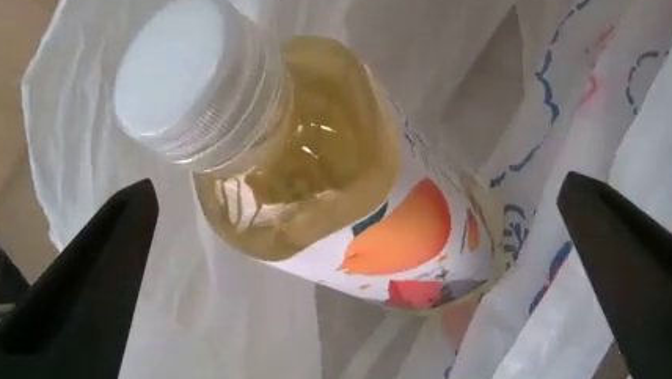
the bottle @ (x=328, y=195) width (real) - 6.2cm
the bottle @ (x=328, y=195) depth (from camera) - 14.1cm
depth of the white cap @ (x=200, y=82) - 11.3cm
